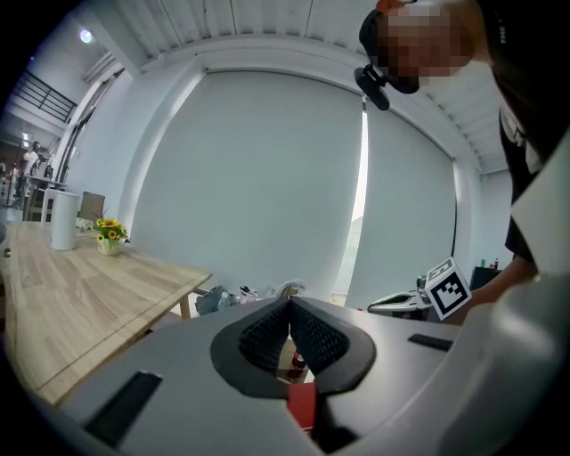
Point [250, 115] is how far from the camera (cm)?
85.3 centimetres or so.
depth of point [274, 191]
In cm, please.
Maybe 88.1 centimetres.
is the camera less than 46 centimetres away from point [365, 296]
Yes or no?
no
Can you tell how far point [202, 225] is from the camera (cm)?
I'd say 83.6 centimetres.
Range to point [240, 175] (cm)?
85.7 centimetres, roughly.
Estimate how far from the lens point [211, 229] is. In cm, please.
84.3 centimetres or so.
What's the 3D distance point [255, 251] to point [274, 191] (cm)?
I get 42.6 centimetres.
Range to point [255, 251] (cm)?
87.5 centimetres or so.
